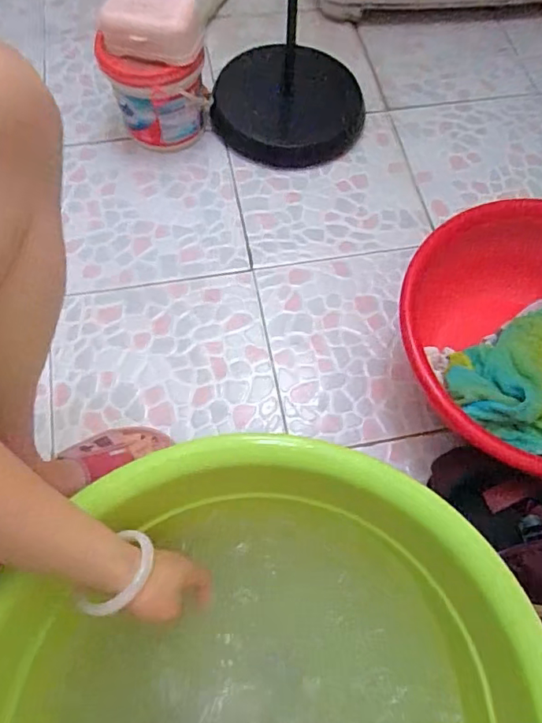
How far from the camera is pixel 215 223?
84.3cm

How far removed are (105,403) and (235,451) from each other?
289mm

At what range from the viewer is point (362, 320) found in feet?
2.478

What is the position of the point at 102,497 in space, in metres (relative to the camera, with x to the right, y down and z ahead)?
(-0.145, 0.118, 0.456)

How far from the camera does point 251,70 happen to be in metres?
0.917

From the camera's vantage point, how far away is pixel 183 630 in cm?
50.4

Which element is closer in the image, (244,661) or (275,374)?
(244,661)

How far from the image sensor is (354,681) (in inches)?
19.09

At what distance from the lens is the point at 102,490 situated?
18.01 inches

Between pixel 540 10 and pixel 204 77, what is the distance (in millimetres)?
677

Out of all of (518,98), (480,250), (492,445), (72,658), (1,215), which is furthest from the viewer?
(518,98)

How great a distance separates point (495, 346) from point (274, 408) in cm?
29.6

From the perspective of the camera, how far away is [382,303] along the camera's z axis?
0.763 meters

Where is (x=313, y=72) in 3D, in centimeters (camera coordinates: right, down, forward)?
(7.8, -50.3, 93.2)

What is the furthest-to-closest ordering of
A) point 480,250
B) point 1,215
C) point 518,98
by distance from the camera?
point 518,98
point 480,250
point 1,215

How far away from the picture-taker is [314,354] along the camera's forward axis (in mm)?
742

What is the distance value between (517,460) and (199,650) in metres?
0.376

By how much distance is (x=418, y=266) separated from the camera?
64.6cm

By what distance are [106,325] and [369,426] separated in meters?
0.393

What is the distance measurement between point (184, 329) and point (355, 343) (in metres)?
0.246

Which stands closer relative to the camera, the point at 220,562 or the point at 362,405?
the point at 220,562

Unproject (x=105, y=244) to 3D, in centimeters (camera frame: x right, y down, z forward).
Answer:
(-25.0, -17.7, 82.3)

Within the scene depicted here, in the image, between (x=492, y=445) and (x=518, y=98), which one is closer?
(x=492, y=445)
